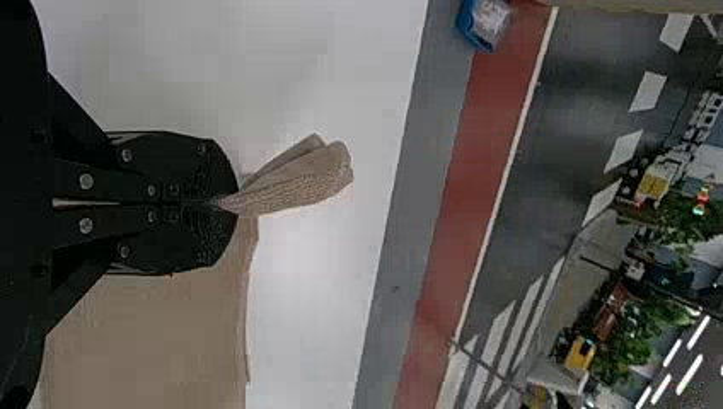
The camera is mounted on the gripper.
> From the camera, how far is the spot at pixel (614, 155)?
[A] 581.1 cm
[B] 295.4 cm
[A] 581.1 cm
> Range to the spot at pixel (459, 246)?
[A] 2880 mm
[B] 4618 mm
[A] 2880 mm
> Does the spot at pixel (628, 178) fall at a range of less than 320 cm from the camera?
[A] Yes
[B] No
[B] No
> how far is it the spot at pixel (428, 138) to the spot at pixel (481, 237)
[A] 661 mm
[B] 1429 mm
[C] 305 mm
[B] 1429 mm
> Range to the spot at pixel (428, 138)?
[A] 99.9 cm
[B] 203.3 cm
[B] 203.3 cm
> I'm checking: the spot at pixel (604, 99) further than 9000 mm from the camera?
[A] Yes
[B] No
[B] No
